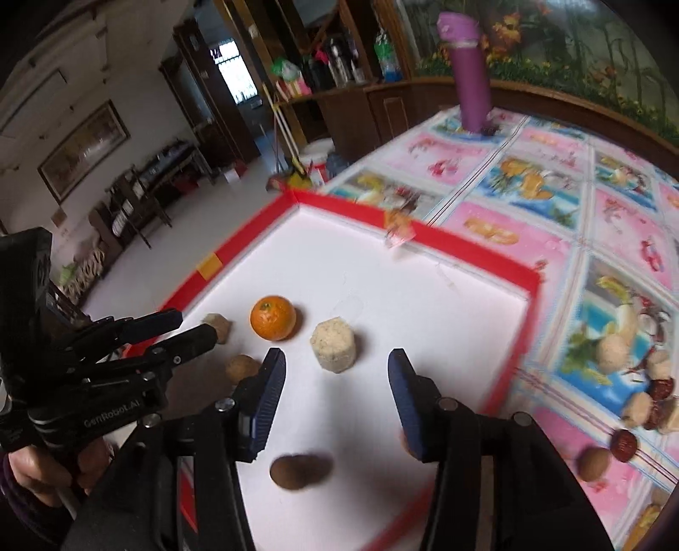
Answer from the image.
The estimated depth of the spot at pixel [124, 243] from the camera is 117 in.
The spot at pixel [555, 350] lies at roughly 5 in from the camera.
Between the spot at pixel [329, 280] and the spot at pixel [210, 209], the more distant from the lens is the spot at pixel [210, 209].
Between the spot at pixel [316, 297] and the spot at pixel [135, 271], the one that comes first in depth is the spot at pixel [316, 297].
Going straight from the spot at pixel [124, 243] to the spot at pixel [316, 297] covers 168 in.
